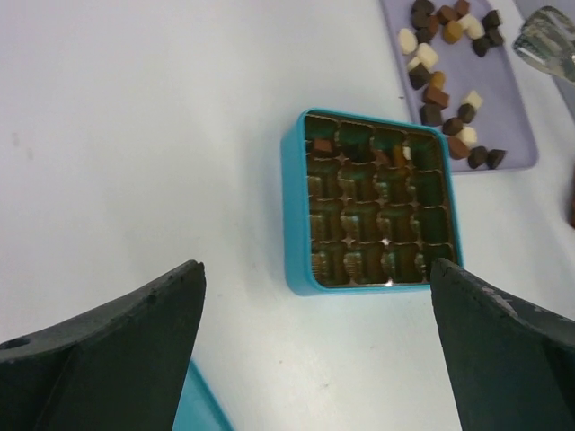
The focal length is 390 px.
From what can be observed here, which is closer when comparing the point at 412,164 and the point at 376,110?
the point at 412,164

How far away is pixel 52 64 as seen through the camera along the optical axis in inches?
14.66

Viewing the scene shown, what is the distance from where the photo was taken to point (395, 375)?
40.7cm

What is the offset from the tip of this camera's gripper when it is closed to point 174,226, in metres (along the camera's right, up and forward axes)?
(-0.115, 0.009, 0.223)

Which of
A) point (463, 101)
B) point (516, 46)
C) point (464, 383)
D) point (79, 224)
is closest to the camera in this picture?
point (464, 383)

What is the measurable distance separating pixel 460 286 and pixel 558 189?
1.960 feet

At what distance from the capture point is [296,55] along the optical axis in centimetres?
46.6

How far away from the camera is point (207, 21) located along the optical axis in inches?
17.23

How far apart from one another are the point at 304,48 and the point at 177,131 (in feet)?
0.635

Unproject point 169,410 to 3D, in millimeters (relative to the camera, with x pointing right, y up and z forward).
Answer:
(-34, -57, 115)

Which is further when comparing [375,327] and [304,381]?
[375,327]

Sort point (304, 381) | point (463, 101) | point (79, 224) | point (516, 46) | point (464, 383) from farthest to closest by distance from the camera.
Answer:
point (463, 101), point (516, 46), point (304, 381), point (79, 224), point (464, 383)

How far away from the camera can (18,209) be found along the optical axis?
0.335 metres

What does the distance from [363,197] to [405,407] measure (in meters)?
0.229

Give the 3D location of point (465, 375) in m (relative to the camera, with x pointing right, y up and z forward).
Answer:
(0.051, -0.046, 0.107)

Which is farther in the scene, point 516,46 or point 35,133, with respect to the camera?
point 516,46

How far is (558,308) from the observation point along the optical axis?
0.510 metres

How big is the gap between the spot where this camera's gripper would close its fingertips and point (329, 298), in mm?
267

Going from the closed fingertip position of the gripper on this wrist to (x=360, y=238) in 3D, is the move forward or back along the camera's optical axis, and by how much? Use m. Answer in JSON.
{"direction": "forward", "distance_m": 0.240}

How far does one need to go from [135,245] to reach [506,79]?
0.590 meters

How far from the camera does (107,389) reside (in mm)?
83

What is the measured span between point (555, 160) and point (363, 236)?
421 millimetres

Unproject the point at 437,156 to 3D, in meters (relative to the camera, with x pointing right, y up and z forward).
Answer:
(0.174, 0.068, 0.438)

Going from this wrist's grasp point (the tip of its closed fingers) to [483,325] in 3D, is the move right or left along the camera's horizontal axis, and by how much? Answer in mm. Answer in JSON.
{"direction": "right", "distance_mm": 39}

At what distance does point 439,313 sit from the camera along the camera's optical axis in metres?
0.130

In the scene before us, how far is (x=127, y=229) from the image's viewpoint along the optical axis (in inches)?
14.08

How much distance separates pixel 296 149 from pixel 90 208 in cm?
19.1
